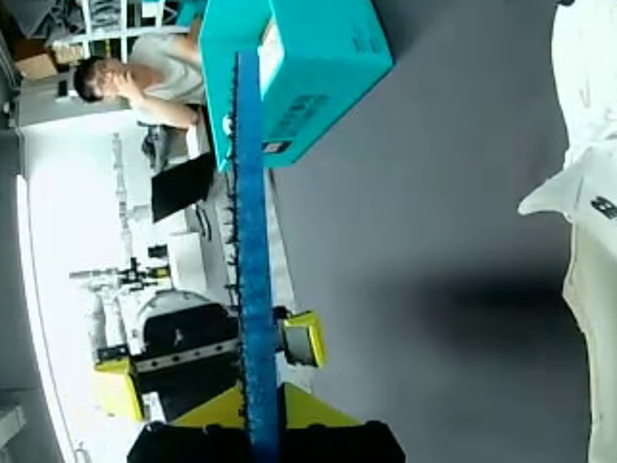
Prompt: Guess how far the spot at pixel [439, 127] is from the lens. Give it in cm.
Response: About 39.4 cm.

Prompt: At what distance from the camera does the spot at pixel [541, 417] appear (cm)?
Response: About 30.2 cm.

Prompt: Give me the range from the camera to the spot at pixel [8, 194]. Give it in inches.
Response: About 154.9 in.

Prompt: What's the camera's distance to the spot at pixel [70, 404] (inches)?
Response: About 151.7 in.

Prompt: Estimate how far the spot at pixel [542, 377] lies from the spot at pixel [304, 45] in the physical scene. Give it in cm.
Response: About 39.7 cm.

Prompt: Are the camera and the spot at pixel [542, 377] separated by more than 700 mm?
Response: No.

